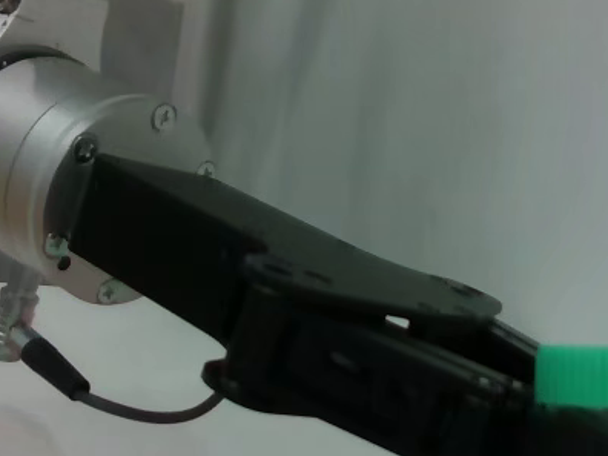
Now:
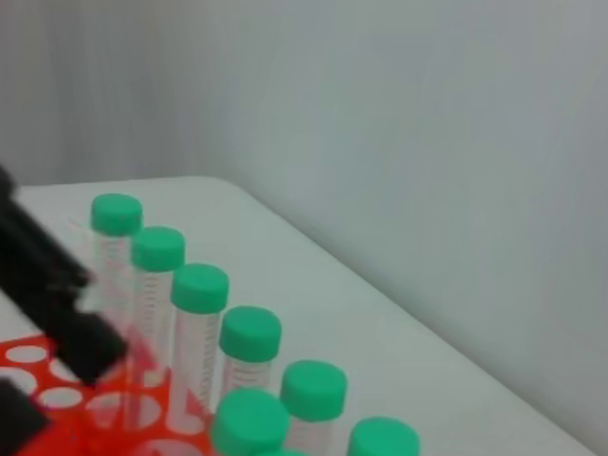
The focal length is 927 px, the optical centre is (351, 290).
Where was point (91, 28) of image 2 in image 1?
[387, 144]
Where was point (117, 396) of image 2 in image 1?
out of view
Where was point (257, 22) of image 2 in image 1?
[570, 176]
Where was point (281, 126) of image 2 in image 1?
[576, 283]
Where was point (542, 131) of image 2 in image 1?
out of view
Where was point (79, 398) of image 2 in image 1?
out of view
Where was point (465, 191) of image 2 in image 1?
out of view
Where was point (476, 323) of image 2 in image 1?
out of view
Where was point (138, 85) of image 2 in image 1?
[425, 206]
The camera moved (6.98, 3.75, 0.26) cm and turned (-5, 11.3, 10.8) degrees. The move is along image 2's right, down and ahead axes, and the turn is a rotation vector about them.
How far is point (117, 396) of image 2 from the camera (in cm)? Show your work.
Same point in image 1: out of view, so can't triangulate
Depth by eye ≈ 37.2 cm
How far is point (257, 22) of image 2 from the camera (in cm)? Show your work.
Same point in image 1: (570, 176)
Lens distortion: small
Corrected for the turn = (570, 176) rotated by (5, -11.3, -10.8) degrees = (354, 75)
Shift in x = 354 - 257 = 97 px
Pixels from centre = 354 - 351 = 3 px
Depth = (focal length * move right - pixels from centre * move ahead) / shift = (927 * 6.98 - 3 * 0.26) / 97 = (6470.46 - 0.78) / 97 = 6469.68 / 97 = 66.7 cm
